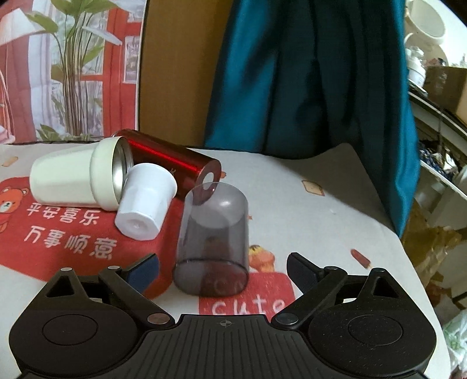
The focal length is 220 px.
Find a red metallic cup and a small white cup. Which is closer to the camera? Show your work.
Red metallic cup: at (192, 169), depth ≈ 25.3 cm
Small white cup: at (149, 190), depth ≈ 21.2 cm
Depths: 21.2 < 25.3
Closer: small white cup
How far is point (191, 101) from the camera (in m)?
0.45
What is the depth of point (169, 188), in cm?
23.4
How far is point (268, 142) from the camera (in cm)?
43.5
